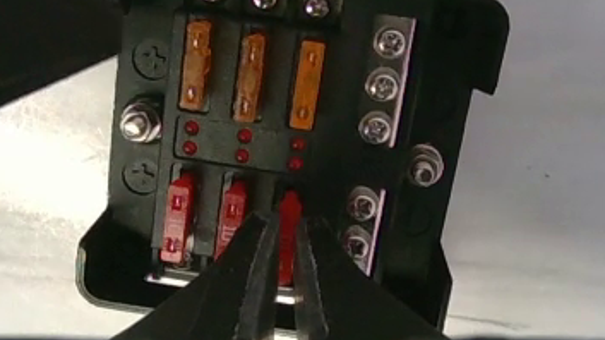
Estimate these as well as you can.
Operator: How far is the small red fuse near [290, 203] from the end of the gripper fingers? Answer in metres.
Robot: 0.007
